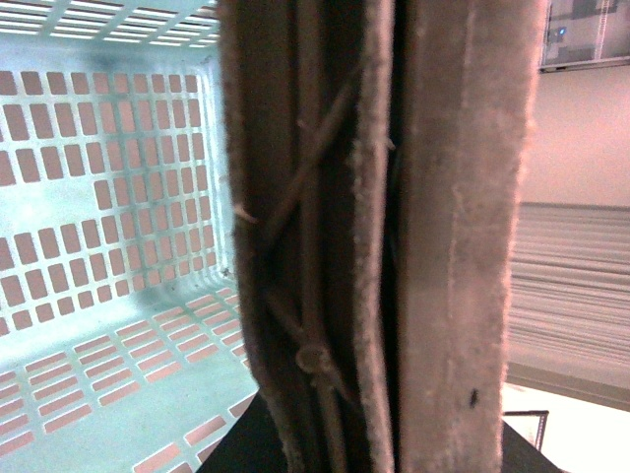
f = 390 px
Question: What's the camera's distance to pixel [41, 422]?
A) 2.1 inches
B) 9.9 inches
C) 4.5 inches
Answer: B)

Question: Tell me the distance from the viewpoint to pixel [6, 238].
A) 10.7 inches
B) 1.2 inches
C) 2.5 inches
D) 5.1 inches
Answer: A)

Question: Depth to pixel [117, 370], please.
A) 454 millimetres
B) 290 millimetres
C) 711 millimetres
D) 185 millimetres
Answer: B)

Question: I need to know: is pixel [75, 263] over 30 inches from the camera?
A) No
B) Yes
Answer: A)

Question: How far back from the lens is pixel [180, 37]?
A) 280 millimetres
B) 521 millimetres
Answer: A)

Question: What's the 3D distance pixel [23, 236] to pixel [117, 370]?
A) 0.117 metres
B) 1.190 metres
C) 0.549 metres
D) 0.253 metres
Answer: A)

